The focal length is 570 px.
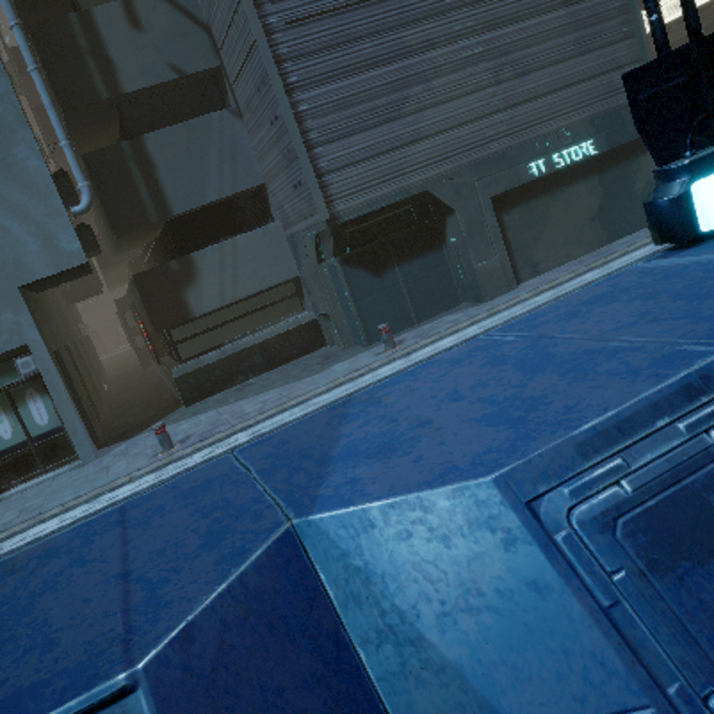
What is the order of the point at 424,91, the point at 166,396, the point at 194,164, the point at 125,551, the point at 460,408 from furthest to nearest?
1. the point at 166,396
2. the point at 194,164
3. the point at 424,91
4. the point at 460,408
5. the point at 125,551

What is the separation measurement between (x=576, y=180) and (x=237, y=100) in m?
8.43

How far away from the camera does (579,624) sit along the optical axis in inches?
54.8

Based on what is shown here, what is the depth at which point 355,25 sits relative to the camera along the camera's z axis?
11849mm

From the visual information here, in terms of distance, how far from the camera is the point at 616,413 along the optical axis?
167 centimetres

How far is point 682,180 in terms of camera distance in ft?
10.3

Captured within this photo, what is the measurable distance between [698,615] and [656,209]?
2.36 meters

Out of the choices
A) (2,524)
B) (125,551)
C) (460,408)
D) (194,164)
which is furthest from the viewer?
(194,164)

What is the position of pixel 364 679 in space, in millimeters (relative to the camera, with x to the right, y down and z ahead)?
(7, 816, 1466)

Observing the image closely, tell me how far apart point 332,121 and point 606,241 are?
7.65 metres

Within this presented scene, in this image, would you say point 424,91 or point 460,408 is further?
point 424,91

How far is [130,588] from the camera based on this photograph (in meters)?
1.54

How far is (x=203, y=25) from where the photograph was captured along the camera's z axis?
1342 centimetres

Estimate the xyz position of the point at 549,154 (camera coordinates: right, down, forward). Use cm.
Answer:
(431, -471, 1397)

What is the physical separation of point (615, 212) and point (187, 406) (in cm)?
1164

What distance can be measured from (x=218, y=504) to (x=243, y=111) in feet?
44.7

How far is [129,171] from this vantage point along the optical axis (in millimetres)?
12916

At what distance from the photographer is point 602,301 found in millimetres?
2770

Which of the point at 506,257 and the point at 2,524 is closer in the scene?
the point at 2,524

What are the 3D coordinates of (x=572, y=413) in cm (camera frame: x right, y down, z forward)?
(60, 16, 174)

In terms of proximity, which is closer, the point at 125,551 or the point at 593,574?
the point at 593,574

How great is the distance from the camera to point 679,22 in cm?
3345

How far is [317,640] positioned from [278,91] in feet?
37.6
